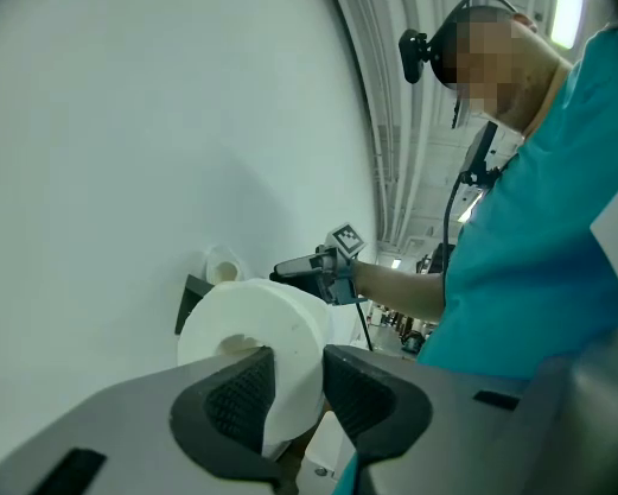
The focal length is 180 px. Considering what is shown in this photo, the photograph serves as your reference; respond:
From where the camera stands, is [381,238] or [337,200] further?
[381,238]

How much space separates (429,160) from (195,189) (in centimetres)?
245.6

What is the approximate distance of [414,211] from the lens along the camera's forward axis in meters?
2.880

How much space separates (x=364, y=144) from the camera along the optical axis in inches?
55.54

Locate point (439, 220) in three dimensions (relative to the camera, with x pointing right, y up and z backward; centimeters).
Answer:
(234.8, 51.9, -286.0)

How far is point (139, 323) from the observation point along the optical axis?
16.0cm

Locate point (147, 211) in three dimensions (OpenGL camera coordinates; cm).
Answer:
(-19.4, 4.7, -16.9)

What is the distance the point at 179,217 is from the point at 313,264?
23.5 cm

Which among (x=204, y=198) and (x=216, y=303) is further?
(x=204, y=198)

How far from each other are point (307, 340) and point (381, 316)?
6.196 meters

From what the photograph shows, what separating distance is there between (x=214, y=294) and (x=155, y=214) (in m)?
0.174

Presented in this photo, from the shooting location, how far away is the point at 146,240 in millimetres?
171

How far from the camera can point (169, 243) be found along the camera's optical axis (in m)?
0.200

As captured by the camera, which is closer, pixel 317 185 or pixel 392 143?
pixel 317 185

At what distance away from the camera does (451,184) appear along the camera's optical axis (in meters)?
2.043

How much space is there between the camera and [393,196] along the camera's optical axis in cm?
229.3

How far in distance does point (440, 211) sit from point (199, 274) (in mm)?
3449

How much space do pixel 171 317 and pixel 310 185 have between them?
1.721 feet

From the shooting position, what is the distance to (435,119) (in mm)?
1135

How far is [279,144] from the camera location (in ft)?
1.309

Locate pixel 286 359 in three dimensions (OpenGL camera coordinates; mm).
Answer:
(-12, -62, -88)

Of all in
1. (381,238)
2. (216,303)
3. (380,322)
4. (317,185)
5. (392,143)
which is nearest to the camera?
(216,303)

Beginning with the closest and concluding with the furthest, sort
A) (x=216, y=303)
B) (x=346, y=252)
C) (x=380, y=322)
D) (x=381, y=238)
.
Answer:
(x=216, y=303) → (x=346, y=252) → (x=381, y=238) → (x=380, y=322)
